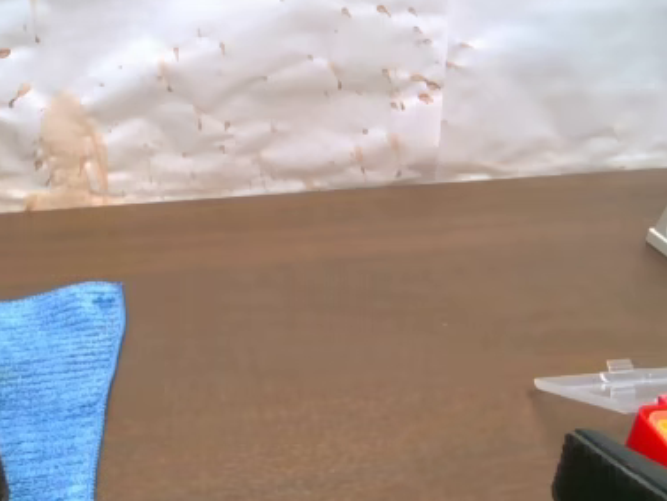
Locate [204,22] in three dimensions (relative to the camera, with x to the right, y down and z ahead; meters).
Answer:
(-0.125, -0.220, 0.543)

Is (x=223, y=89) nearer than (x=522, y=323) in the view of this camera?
No

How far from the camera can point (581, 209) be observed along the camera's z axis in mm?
615

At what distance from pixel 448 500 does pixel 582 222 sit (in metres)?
0.378

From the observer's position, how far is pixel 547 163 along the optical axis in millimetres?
699

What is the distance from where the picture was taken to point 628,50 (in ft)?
2.163

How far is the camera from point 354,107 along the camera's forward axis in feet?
2.011

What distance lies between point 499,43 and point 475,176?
144 millimetres

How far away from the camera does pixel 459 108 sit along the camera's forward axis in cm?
64.1

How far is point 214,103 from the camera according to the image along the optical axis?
1.895 feet

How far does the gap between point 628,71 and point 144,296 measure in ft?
1.883

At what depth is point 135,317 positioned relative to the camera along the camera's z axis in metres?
0.417

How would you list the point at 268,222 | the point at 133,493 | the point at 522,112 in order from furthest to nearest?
the point at 522,112, the point at 268,222, the point at 133,493

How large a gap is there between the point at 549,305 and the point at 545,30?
324mm

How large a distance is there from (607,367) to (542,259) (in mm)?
142

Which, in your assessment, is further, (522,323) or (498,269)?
(498,269)

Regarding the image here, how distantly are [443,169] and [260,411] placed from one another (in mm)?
411

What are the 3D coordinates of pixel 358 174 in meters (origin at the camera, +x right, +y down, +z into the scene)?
(0.025, -0.084, 0.647)

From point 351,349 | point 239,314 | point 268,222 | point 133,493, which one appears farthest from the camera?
point 268,222

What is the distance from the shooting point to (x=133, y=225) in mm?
550

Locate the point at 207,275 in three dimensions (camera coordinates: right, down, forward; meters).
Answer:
(-0.107, 0.021, 0.477)

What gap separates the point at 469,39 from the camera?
61.1 cm
